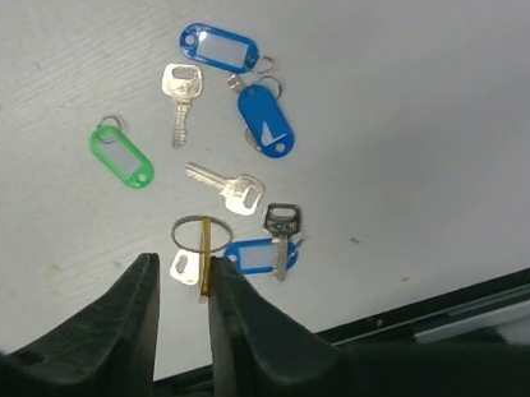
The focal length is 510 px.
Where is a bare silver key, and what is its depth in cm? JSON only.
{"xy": [183, 79], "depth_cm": 31.4}
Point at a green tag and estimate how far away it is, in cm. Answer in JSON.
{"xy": [120, 156], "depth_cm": 33.0}
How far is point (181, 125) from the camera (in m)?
0.321
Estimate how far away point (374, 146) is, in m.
0.310
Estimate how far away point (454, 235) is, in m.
0.318
